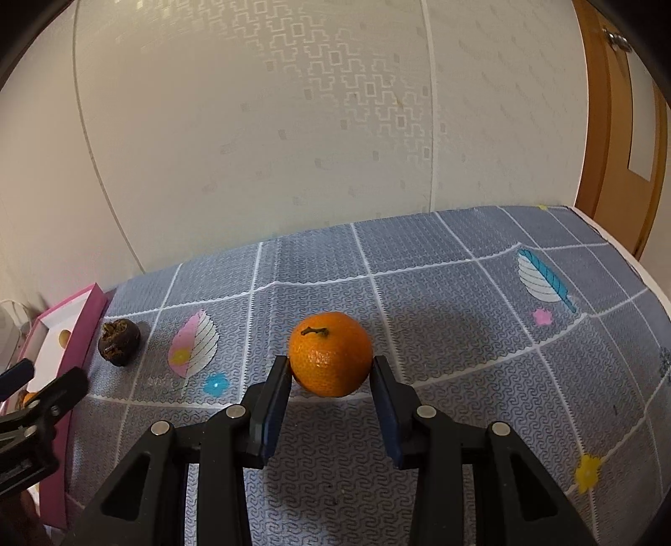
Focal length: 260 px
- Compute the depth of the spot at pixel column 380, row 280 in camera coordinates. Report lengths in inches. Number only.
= 8
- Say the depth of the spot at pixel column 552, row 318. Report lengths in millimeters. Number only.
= 150
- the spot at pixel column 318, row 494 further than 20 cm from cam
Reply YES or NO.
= NO
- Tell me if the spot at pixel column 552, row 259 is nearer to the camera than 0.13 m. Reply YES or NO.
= NO
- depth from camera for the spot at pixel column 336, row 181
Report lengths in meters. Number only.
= 0.26
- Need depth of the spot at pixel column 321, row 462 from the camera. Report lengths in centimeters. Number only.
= 11
